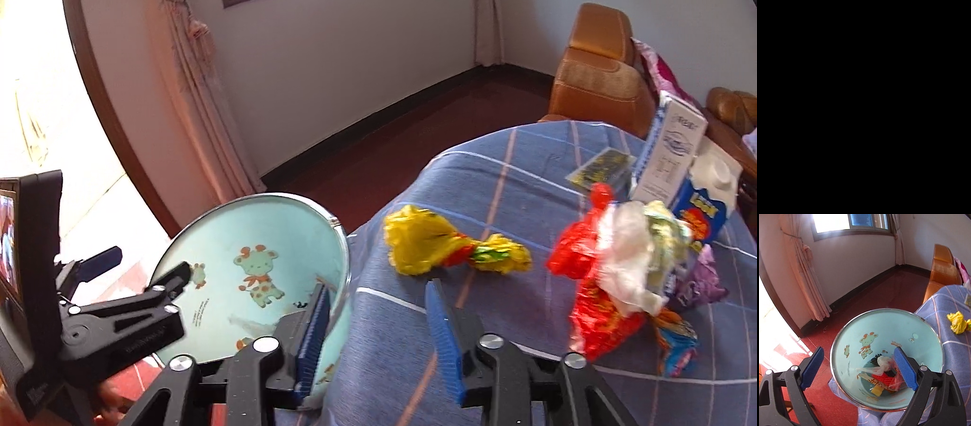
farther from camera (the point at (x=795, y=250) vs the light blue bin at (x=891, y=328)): the point at (x=795, y=250)
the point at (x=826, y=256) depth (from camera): 81 cm
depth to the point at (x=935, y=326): 20 cm
